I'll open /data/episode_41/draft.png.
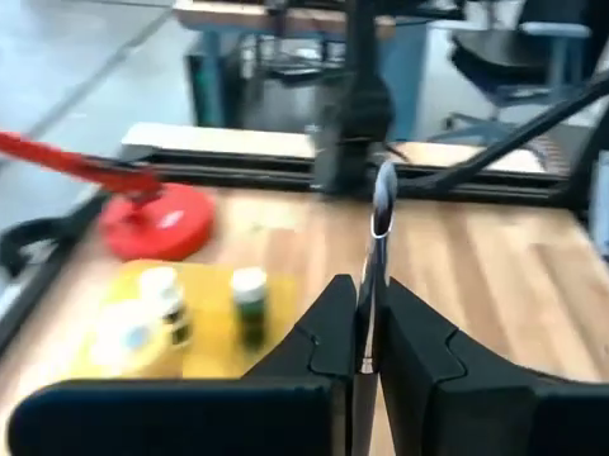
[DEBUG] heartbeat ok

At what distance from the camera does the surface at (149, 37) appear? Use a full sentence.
Relative to the camera, the surface at (149, 37) sits at a depth of 3.60 m.

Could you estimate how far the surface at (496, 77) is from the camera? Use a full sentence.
As far as I can tell, the surface at (496, 77) is 1.99 m from the camera.

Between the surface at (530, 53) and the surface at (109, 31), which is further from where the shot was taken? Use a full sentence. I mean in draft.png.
Comparing how far the surface at (109, 31) and the surface at (530, 53) are from the camera, the farther is the surface at (109, 31).

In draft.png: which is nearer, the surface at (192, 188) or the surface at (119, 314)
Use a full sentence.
Checking the surface at (192, 188) against the surface at (119, 314), the one with less depth is the surface at (119, 314).

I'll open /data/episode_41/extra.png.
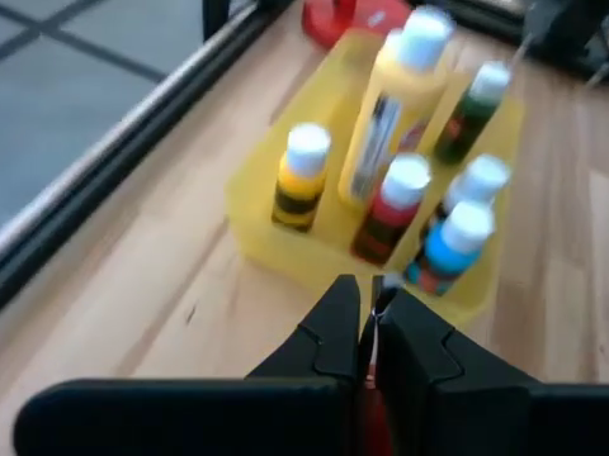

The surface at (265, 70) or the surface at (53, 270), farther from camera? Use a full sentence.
Checking the surface at (265, 70) against the surface at (53, 270), the farther from the camera turns out to be the surface at (265, 70).

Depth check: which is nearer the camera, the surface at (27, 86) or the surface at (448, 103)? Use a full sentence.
Of the surface at (27, 86) and the surface at (448, 103), nearest the camera position is the surface at (448, 103).

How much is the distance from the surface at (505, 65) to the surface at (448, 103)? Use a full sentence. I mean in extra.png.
The 3D distance between the surface at (505, 65) and the surface at (448, 103) comes to 0.19 m.

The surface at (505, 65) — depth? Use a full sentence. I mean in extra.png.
The surface at (505, 65) is at a depth of 0.54 m.

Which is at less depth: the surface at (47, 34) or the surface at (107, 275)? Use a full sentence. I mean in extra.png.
Of the surface at (47, 34) and the surface at (107, 275), the camera is closer to the surface at (107, 275).

